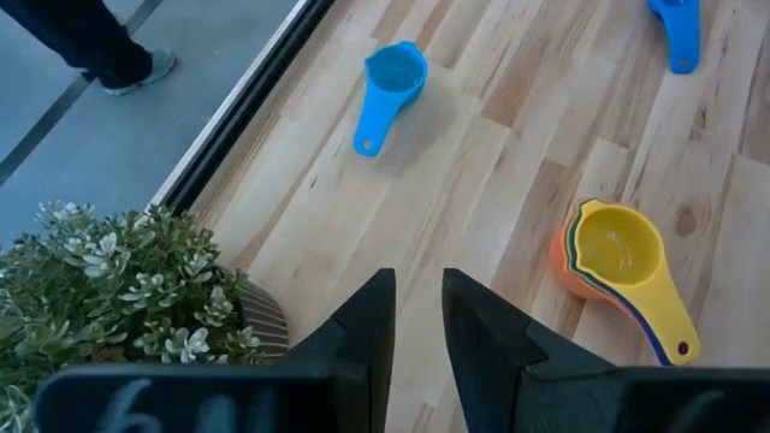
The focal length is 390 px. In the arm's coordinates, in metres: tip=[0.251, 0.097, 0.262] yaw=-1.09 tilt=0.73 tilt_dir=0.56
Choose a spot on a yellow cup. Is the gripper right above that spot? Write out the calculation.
Yellow cup: pixel (605, 254)
Going straight down, the gripper lands at: (419, 349)
Gap right in the picture ≈ 0.171 m
Gap up in the picture ≈ 0.080 m
Picture right, in the arm's axes = (cos(yaw), sin(yaw)) = (cos(-1.09), sin(-1.09)) = (0.462, -0.887)
Picture up, in the arm's axes = (-sin(yaw), cos(yaw)) = (0.887, 0.462)
Move = gap right × picture right + gap up × picture up = 0.171 × (0.462, -0.887) + 0.080 × (0.887, 0.462) = (0.150, -0.115) m
Goal = tip + move = (0.251, 0.097) + (0.150, -0.115) = (0.401, -0.018) m
Length of the move = √(0.150² + (-0.115)²) = 0.189 m
Lined up (within 0.02 m)? 0.189 ≥ 0.02, so no
